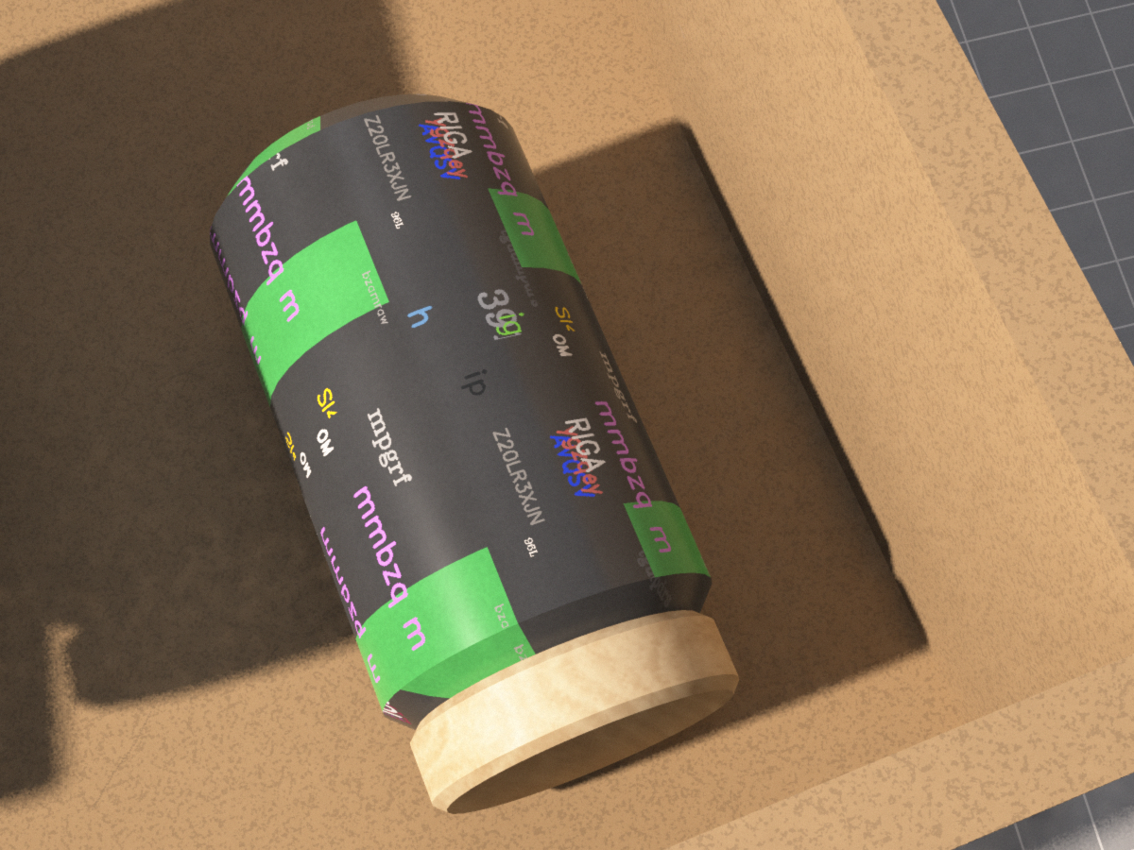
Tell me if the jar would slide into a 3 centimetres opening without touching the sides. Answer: No
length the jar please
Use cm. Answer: Roughly 13.1 centimetres
